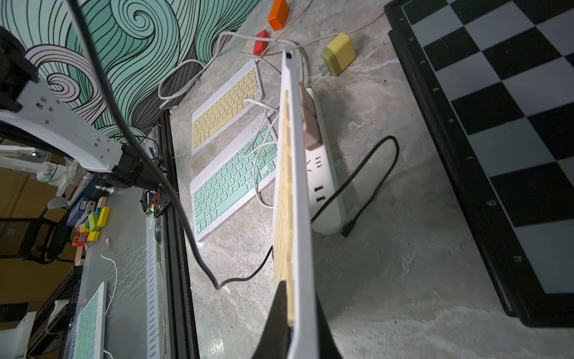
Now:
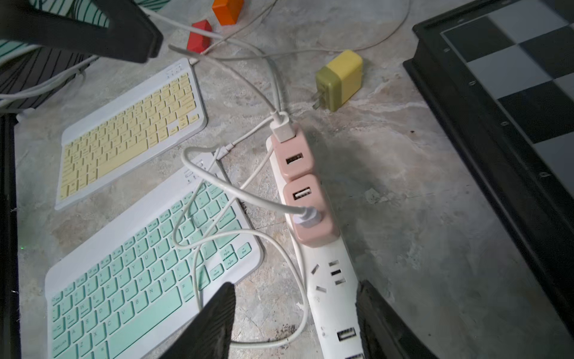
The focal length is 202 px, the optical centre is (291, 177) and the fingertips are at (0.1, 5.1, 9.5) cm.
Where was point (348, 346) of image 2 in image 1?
[319, 193]
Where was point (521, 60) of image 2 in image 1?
[448, 15]
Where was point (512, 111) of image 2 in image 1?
[430, 53]
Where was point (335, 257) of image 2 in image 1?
[319, 154]
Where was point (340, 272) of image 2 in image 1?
[320, 161]
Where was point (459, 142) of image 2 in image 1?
[410, 82]
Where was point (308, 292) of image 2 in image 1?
[304, 173]
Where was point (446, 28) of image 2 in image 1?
[404, 3]
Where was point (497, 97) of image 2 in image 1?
[424, 45]
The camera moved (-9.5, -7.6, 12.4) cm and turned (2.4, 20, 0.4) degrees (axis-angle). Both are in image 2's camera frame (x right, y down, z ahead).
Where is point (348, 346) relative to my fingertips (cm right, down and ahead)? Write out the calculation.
In image 1: (319, 193)
Lens distortion: small
Corrected for the turn = (319, 193) rotated by (-2.4, -20, -0.4) degrees = (248, 202)
Disparity in y = 202 - 346 = -144 px
Pixels from centre = 202 - 177 = 25 px
Depth = (focal length · move down - pixels from centre · move ahead) / disparity = (202 · (-7.6) - 25 · 12.4) / (-144) = (-1535.2 - 310) / (-144) = -1845.2 / (-144) = 12.8 cm
Right of the camera ≈ 3.6 cm
Down from the camera ≈ 10.0 cm
From the fingertips = (right, down, depth) - fingertips = (3.6, 10.0, 12.8) - (0.1, 5.1, 9.5) = (3.5, 4.9, 3.3) cm
Would closing now pinch that exact spot? no
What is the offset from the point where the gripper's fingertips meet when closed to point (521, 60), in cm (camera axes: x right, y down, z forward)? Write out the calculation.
In image 1: (448, 15)
Lens distortion: small
Corrected for the turn = (448, 15) rotated by (-2.4, -20, -0.4) degrees = (353, 53)
Disparity in x = 353 - 521 = -168 px
Pixels from centre = 353 - 291 = 62 px
Depth = (focal length · move right - pixels from centre · move ahead) / disparity = (202 · (-9.5) - 62 · 12.4) / (-168) = (-1919 - 768.8) / (-168) = -2687.8 / (-168) = 16.0 cm
Right of the camera ≈ 18.3 cm
Down from the camera ≈ -8.7 cm
From the fingertips = (right, down, depth) - fingertips = (18.3, -8.7, 16.0) - (0.1, 5.1, 9.5) = (18.2, -13.8, 6.5) cm
Would closing now pinch that exact spot? no
